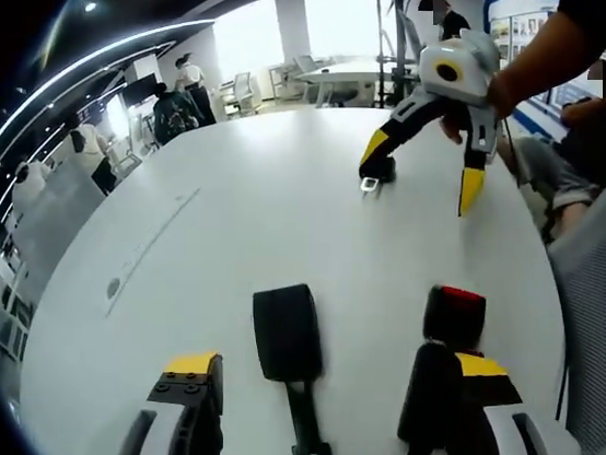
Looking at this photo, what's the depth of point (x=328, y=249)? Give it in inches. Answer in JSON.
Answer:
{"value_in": 9.6}
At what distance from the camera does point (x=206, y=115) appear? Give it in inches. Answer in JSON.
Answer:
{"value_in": 95.2}
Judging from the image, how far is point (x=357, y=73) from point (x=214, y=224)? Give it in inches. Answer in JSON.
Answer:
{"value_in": 65.9}
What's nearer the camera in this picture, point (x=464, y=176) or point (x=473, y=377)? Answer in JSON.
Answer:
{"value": "point (x=473, y=377)"}
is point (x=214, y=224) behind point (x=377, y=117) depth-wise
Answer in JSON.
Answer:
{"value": false}
